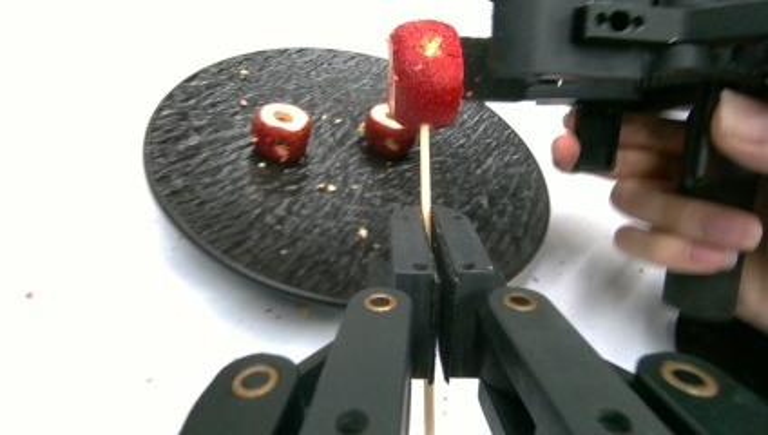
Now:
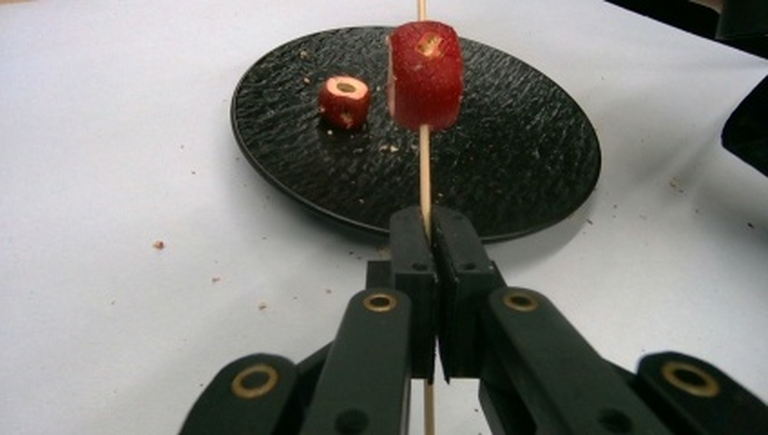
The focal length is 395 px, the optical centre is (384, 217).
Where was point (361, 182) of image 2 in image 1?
[288, 226]
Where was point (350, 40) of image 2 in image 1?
[299, 61]
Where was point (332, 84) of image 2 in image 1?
[268, 112]
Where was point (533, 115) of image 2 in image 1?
[485, 158]
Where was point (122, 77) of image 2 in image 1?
[25, 78]
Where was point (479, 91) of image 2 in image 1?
hidden
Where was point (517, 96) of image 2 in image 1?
[470, 136]
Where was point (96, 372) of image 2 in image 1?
out of view
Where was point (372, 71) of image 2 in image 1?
[320, 97]
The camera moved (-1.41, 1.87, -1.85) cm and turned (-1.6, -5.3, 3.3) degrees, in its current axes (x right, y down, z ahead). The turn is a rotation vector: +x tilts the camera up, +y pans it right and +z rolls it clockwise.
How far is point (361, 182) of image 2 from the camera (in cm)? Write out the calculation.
In image 1: (288, 226)
Lens distortion: small
Without the rotation = (288, 226) rotated by (1.6, 5.3, -3.3) degrees = (326, 219)
Shift in y = 219 - 182 = 37 px
Pixels from centre = 219 - 217 = 2 px
Depth = (focal length * move down - pixels from centre * move ahead) / shift = (395 * 1.87 - 2 * (-1.85)) / 37 = (738.65 - (-3.7)) / 37 = 742.35 / 37 = 20.1 cm
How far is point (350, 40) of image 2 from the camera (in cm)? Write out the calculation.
In image 1: (299, 61)
Lens distortion: small
Without the rotation = (299, 61) rotated by (1.6, 5.3, -3.3) degrees = (327, 55)
Shift in x = 327 - 350 = -23 px
Pixels from centre = 327 - 384 = -57 px
Depth = (focal length * move right - pixels from centre * move ahead) / shift = (395 * (-1.41) - (-57) * (-1.85)) / (-23) = (-556.95 - 105.45) / (-23) = -662.4 / (-23) = 28.8 cm
